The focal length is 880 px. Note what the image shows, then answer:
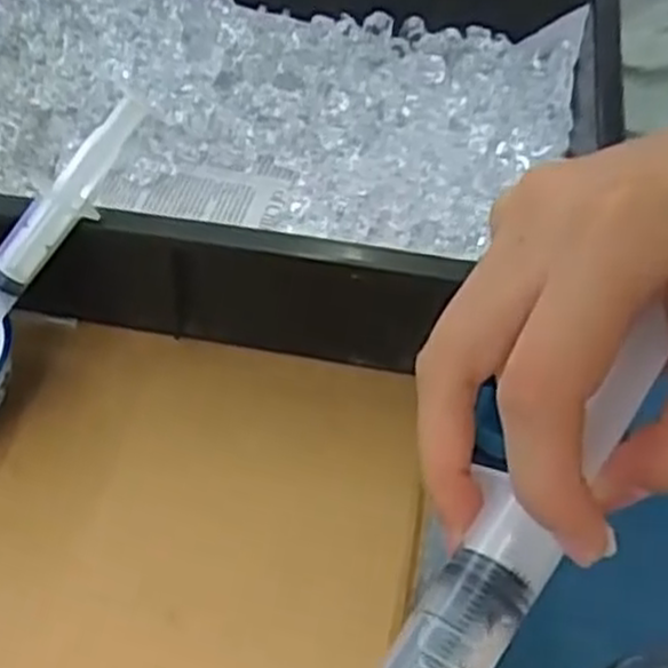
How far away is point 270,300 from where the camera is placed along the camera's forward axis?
43.7 centimetres

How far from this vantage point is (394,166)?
1.765 feet

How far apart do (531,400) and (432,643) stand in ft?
0.19

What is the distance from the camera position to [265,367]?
477mm

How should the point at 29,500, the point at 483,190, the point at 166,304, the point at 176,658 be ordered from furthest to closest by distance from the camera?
the point at 483,190 → the point at 166,304 → the point at 29,500 → the point at 176,658

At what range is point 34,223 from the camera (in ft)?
1.30

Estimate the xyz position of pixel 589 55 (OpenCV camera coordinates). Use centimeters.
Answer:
(14.9, -16.5, 56.4)

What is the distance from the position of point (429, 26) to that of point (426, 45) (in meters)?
0.01

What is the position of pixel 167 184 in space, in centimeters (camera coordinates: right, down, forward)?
(-10.8, -9.6, 56.7)

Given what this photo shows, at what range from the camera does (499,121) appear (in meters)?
0.54

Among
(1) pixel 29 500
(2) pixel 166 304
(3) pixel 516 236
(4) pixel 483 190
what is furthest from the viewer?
(4) pixel 483 190

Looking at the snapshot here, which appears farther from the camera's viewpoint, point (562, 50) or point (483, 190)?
point (562, 50)

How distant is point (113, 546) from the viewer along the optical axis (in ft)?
1.31

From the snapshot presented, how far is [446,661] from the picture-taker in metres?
0.19

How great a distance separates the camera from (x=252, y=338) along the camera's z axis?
0.47m

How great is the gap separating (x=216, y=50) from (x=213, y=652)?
39.9 centimetres

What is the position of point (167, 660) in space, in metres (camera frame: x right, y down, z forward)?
(-0.071, 0.140, 0.361)

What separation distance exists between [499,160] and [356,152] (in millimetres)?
91

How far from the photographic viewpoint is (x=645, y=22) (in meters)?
0.87

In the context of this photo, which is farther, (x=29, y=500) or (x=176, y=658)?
(x=29, y=500)

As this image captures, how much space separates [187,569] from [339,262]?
15.8 centimetres

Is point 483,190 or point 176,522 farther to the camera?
point 483,190

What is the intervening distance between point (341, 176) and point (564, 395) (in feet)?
1.24
